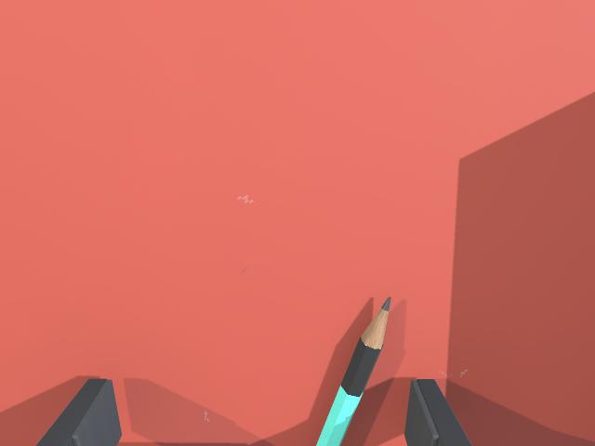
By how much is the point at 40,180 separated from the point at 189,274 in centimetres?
4.9

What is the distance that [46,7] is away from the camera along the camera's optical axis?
99 mm

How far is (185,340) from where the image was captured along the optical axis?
13.0cm

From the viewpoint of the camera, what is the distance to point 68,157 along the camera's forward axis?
111 mm

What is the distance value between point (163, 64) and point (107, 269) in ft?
0.204

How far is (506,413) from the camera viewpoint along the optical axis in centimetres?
13.8

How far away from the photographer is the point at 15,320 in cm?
12.9

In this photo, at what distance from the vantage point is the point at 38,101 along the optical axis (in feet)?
0.349

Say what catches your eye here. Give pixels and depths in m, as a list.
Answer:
- pencil (355, 379): 0.125 m

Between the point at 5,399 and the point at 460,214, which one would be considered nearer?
the point at 460,214

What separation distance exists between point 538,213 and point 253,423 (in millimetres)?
114

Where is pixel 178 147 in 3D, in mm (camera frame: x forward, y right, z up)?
(110, -32, 20)

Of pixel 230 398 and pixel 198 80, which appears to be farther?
pixel 230 398

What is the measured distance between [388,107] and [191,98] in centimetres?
5.1

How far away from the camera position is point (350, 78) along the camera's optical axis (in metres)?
0.103

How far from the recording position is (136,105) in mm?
106

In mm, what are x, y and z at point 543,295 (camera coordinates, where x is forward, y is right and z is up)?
(123, 74, -22)
